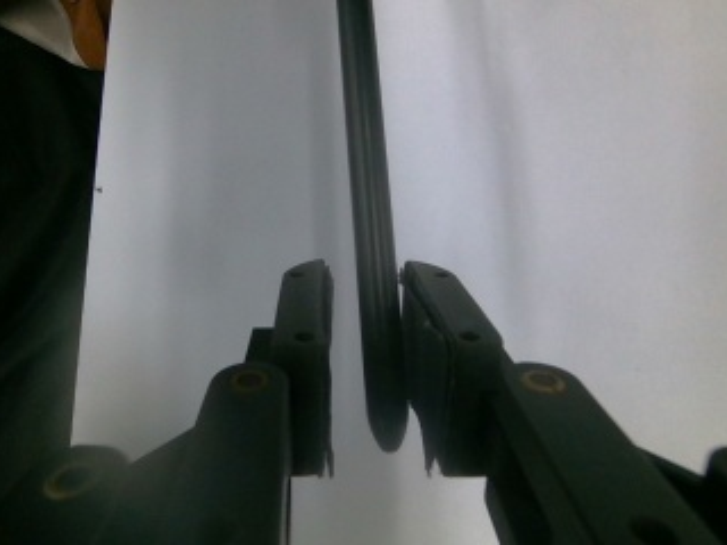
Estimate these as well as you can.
Please determine whether the handle located at (x=366, y=171) is closer to the camera than the surface at (x=212, y=412). True or false?
=> false
Ranking the surface at (x=537, y=219) and the surface at (x=12, y=446) by distance from the camera, which comes out farther?
=> surface at (x=12, y=446)
What's farther from the viewpoint: the surface at (x=450, y=455) or the surface at (x=616, y=359)?
=> surface at (x=616, y=359)
